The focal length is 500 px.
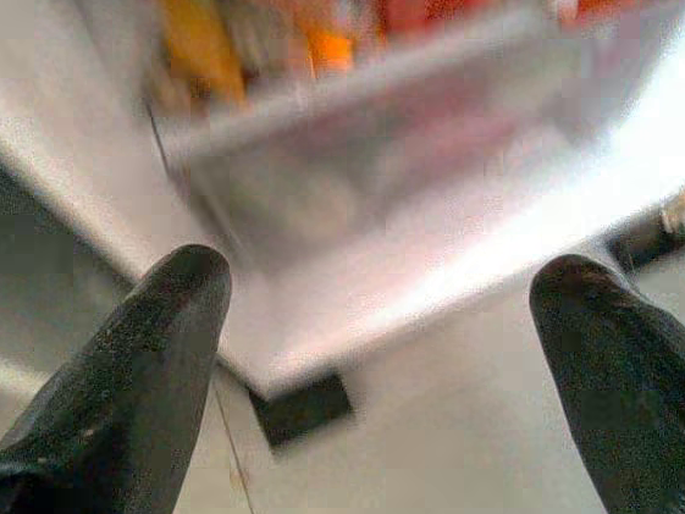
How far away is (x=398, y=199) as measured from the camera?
2.021 ft

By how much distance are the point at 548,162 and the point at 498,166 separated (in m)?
0.087

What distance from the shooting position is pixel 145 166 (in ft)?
1.129

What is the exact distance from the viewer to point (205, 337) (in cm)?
9.2

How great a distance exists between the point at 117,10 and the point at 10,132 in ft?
0.488

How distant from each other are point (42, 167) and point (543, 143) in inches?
22.97

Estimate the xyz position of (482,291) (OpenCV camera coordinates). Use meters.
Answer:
(0.176, 0.043, 0.631)

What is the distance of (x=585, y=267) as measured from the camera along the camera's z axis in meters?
0.091

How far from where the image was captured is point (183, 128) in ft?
1.320

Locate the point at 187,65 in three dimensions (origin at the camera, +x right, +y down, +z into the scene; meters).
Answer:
(-0.119, -0.148, 0.386)

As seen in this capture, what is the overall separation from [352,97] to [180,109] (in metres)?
0.142

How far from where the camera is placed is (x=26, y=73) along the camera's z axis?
0.689 feet

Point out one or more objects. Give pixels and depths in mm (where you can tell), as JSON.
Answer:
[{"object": "clear bottom drawer", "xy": [359, 169]}, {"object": "pale floor", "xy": [443, 451], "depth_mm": 626}]

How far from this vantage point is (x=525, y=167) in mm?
669

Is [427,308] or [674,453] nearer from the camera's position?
[674,453]

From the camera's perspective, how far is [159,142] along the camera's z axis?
0.373m

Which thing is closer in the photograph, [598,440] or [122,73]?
[598,440]

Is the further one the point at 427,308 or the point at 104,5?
the point at 427,308
